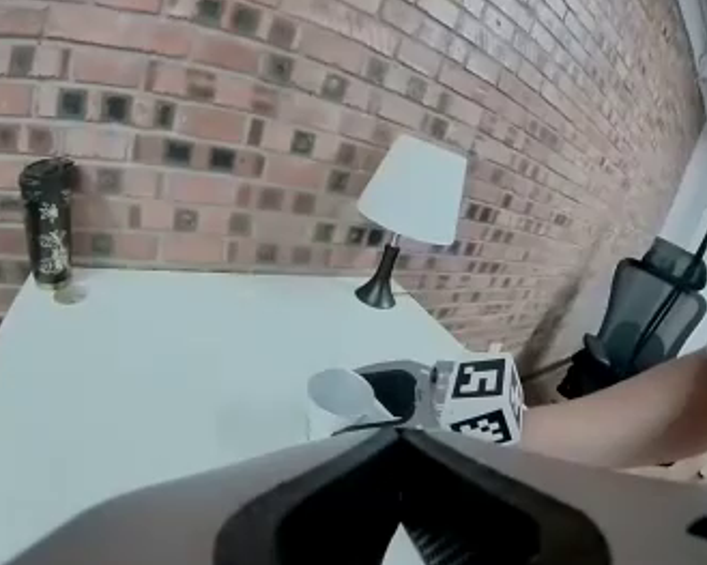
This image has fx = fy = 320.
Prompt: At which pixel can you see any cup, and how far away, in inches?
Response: column 347, row 400, 14.4 inches

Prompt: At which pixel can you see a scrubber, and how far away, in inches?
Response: This image doesn't seem to have a scrubber in it.

